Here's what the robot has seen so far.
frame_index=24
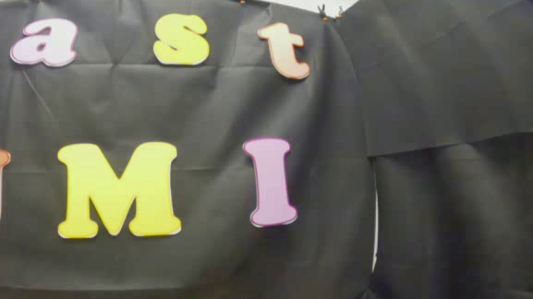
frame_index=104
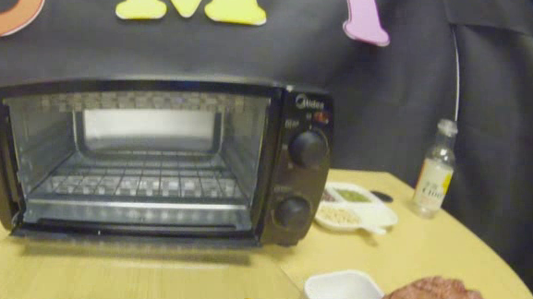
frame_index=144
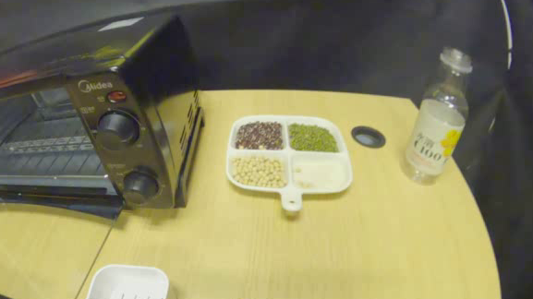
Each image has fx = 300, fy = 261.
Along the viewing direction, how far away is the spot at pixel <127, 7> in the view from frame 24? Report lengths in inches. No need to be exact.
Its depth is about 36 in.
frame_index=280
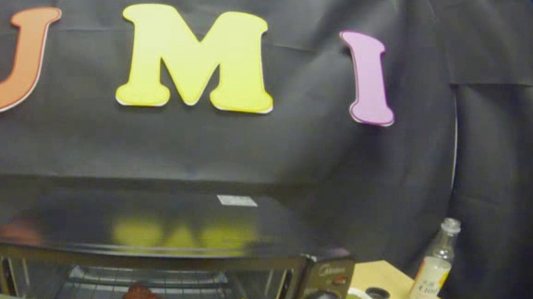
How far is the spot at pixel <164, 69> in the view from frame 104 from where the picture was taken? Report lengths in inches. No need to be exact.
Its depth is about 24 in.
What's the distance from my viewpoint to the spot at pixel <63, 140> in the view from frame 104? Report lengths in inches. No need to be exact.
Approximately 14 in.
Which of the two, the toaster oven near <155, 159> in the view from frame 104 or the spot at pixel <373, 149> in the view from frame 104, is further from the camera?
The spot at pixel <373, 149> in the view from frame 104 lies farther out.
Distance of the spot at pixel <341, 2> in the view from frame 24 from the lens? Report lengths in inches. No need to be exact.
Maybe 52 in.
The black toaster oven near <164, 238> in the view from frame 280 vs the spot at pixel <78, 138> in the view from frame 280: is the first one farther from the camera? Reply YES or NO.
NO
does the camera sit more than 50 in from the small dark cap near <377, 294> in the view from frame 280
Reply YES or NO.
NO
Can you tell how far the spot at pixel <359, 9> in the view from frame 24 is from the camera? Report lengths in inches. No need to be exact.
That's 43 in.
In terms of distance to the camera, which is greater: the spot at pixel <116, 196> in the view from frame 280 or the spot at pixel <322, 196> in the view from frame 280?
Farther: the spot at pixel <322, 196> in the view from frame 280
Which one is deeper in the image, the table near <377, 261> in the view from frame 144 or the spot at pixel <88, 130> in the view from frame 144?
The table near <377, 261> in the view from frame 144 is farther.
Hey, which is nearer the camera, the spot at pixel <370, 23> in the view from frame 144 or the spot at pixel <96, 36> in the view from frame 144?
The spot at pixel <96, 36> in the view from frame 144 is closer to the camera.
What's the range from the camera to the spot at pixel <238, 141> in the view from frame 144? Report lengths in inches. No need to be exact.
The camera is 16 in from the spot at pixel <238, 141> in the view from frame 144.
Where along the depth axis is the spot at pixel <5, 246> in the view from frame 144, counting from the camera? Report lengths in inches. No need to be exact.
Around 10 in.
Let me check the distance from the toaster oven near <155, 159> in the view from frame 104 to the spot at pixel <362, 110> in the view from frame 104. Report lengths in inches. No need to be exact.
Roughly 23 in in a straight line.
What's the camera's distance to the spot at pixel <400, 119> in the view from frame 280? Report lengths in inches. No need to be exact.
Depth: 32 in.
